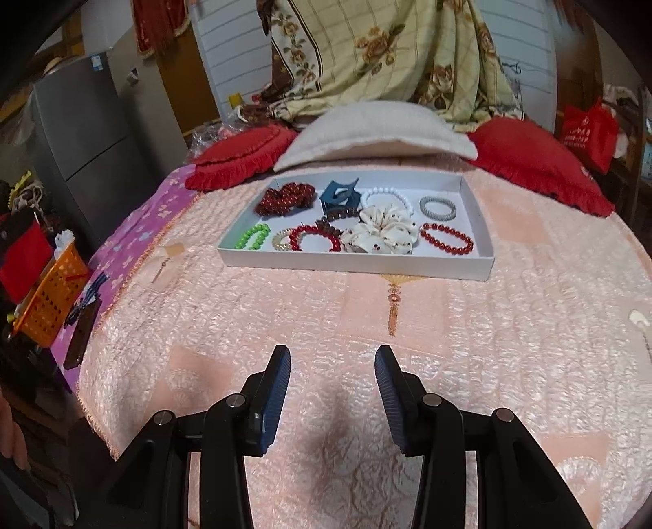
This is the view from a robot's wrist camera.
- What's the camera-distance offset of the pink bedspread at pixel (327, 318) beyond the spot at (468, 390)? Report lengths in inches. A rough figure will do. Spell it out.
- three inches
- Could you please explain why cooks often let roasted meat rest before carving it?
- Resting helps the meat hold on to more of its juices when it is cut.
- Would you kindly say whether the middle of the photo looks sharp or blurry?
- Fairly sharp
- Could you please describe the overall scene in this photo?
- A shallow tray of bracelets and hair accessories sits on a pale pink, quilted bed cover, with two dark gripper fingers in the foreground. Pillows and a draped floral cloth are behind the tray. The room around the bed looks cluttered, with an orange basket on the left and a red bag on the right.
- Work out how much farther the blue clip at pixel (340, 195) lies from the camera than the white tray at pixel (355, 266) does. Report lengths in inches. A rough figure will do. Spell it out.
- four inches
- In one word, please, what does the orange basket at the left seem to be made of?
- Plastic
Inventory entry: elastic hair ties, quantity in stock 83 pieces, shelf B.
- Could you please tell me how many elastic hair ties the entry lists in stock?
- 83 pieces
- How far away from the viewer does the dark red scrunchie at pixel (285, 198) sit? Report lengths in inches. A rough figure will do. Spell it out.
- fourteen inches
